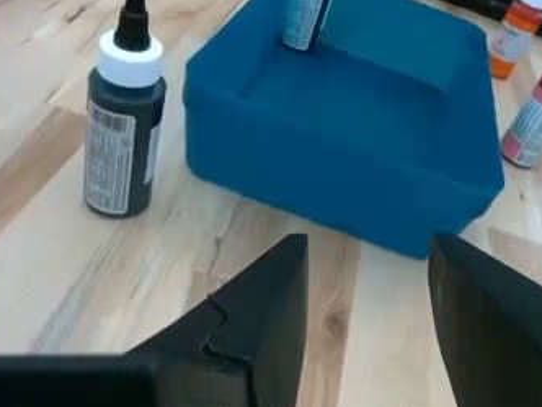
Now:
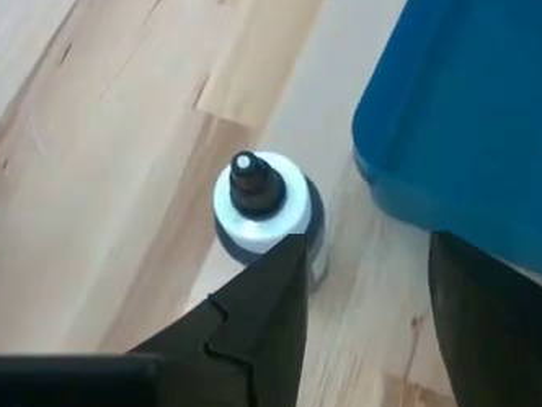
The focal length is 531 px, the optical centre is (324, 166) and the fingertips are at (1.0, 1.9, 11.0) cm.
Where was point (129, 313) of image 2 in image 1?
out of view
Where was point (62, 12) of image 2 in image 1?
out of view
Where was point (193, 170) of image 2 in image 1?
[39, 136]
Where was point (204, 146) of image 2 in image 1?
[52, 124]
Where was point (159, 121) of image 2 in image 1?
[11, 105]
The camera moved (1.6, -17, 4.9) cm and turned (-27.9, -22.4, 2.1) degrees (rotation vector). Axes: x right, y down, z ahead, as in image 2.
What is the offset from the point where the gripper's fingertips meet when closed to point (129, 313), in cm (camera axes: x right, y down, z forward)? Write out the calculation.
Same point in image 1: out of view, so can't triangulate
Estimated depth ≈ 23.4 cm
Right of the camera = (x - centre x) · depth / focal length = (129 - 324) · 23.4 / 531 = -8.6 cm
Down from the camera = (y - centre y) · depth / focal length = (313 - 166) · 23.4 / 531 = 6.5 cm
From the fingertips = (right, down, depth) - fingertips = (-8.6, 6.5, 23.4) - (1.0, 1.9, 11.0) = (-9.6, 4.6, 12.4) cm
Would the fingertips close on that exact spot? no
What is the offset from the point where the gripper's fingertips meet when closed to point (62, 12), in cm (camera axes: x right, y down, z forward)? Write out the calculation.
Same point in image 1: out of view, so can't triangulate
Estimated depth ≈ 29.3 cm
Right of the camera ≈ -14.6 cm
Down from the camera ≈ -8.6 cm
From the fingertips = (right, down, depth) - fingertips = (-14.6, -8.6, 29.3) - (1.0, 1.9, 11.0) = (-15.6, -10.5, 18.3) cm
Would the fingertips close on that exact spot? no
